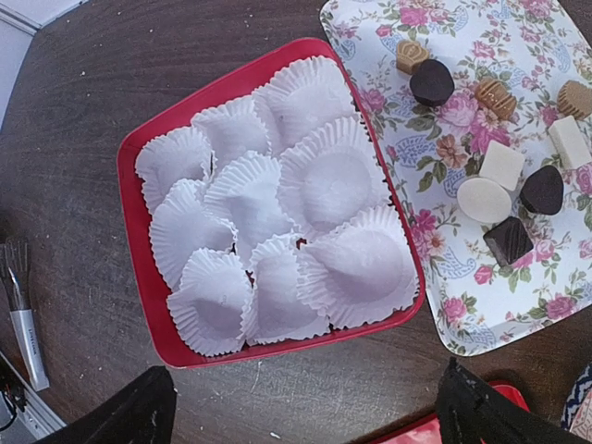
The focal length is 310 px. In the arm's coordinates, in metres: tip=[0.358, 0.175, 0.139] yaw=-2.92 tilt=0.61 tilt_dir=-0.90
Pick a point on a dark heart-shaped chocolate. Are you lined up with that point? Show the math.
Dark heart-shaped chocolate: at (432, 83)
Where the gripper would land if lowered vertically: (353, 325)
Error right in the picture: about 0.064 m
Error up in the picture: about 0.157 m
Picture right, in the arm's axes = (cos(yaw), sin(yaw)) = (cos(-2.92), sin(-2.92)) = (-0.976, -0.220)
Picture up, in the arm's axes = (-sin(yaw), cos(yaw)) = (0.220, -0.976)
Move = error right * picture right + error up * picture up = 0.064 * (-0.976, -0.220) + 0.157 * (0.220, -0.976) = (-0.028, -0.167) m
Goal = tip + move = (0.358, 0.175) + (-0.028, -0.167) = (0.330, 0.008) m
Length of the move = sqrt((-0.028)^2 + (-0.167)^2) = 0.169 m
Lined up (within 0.02 m)? 0.169 >= 0.02, so no
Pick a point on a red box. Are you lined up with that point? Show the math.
Red box: at (237, 83)
Where the gripper would land if lowered vertically: (353, 325)
Error right in the picture: about -0.070 m
Error up in the picture: about 0.166 m
Picture right, in the arm's axes = (cos(yaw), sin(yaw)) = (cos(-2.92), sin(-2.92)) = (-0.976, -0.220)
Picture up, in the arm's axes = (-sin(yaw), cos(yaw)) = (0.220, -0.976)
Move = error right * picture right + error up * picture up = -0.070 * (-0.976, -0.220) + 0.166 * (0.220, -0.976) = (0.105, -0.147) m
Goal = tip + move = (0.358, 0.175) + (0.105, -0.147) = (0.463, 0.028) m
Length of the move = sqrt(0.105^2 + (-0.147)^2) = 0.181 m
Lined up (within 0.02 m)? 0.181 >= 0.02, so no
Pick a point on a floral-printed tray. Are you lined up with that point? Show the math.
Floral-printed tray: at (524, 43)
Where the gripper would land if lowered vertically: (353, 325)
Error right in the picture: about 0.158 m
Error up in the picture: about 0.204 m
Picture right, in the arm's axes = (cos(yaw), sin(yaw)) = (cos(-2.92), sin(-2.92)) = (-0.976, -0.220)
Picture up, in the arm's axes = (-sin(yaw), cos(yaw)) = (0.220, -0.976)
Move = error right * picture right + error up * picture up = 0.158 * (-0.976, -0.220) + 0.204 * (0.220, -0.976) = (-0.109, -0.234) m
Goal = tip + move = (0.358, 0.175) + (-0.109, -0.234) = (0.249, -0.059) m
Length of the move = sqrt((-0.109)^2 + (-0.234)^2) = 0.258 m
Lined up (within 0.02 m)? 0.258 >= 0.02, so no
